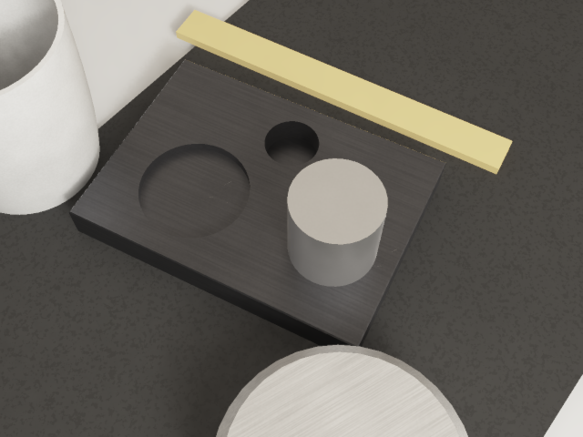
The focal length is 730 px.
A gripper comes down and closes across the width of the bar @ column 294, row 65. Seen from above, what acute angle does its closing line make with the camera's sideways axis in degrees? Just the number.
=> 62
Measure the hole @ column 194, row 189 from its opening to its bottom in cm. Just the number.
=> 0.4
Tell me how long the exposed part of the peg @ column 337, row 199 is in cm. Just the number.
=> 3.5
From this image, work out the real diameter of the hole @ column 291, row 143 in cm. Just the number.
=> 2.3
